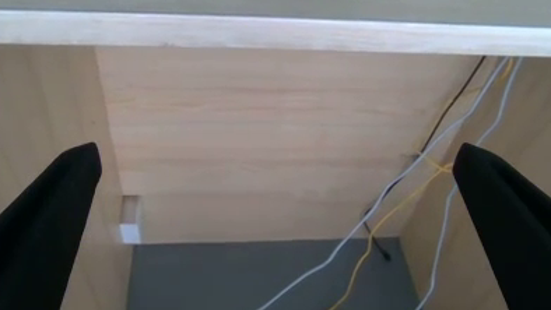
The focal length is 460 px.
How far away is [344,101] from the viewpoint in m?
1.032

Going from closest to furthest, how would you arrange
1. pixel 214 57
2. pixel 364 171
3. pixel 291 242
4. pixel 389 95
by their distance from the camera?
pixel 214 57 → pixel 389 95 → pixel 364 171 → pixel 291 242

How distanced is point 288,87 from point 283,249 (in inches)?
22.58

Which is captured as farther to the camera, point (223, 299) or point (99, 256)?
point (223, 299)

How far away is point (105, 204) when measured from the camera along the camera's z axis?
3.153 ft

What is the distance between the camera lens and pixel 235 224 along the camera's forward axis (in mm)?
1304

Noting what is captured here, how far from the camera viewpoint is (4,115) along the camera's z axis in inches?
18.23

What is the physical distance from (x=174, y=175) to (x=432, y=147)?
25.23 inches

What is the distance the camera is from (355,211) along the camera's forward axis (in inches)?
52.61

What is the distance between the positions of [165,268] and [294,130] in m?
0.562

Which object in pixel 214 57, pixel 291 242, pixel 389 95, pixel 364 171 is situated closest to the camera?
pixel 214 57

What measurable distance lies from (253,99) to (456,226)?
595 millimetres

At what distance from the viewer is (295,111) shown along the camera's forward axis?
3.384 ft

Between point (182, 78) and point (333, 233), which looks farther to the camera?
point (333, 233)

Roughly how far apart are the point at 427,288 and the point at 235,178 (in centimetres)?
61.6

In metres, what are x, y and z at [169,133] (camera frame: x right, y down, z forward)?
(-0.237, -0.045, 1.024)

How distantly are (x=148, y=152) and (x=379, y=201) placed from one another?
0.650m

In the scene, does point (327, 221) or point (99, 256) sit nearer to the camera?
point (99, 256)

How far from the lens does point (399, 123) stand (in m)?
1.106

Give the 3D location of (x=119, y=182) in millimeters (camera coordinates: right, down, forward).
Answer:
(-381, 69, 1102)

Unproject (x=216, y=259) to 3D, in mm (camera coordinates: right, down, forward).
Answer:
(-174, 307, 1323)

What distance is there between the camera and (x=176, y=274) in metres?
1.279

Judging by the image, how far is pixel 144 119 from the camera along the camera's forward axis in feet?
3.225
